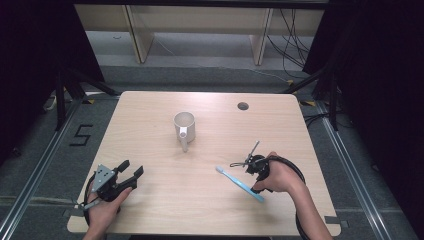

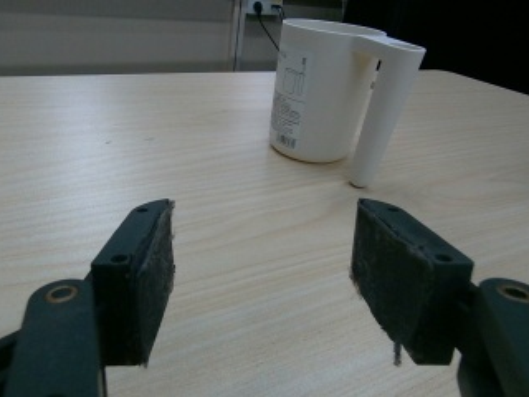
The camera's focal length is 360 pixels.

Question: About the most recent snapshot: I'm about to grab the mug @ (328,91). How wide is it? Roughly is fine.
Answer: Roughly 89 millimeters

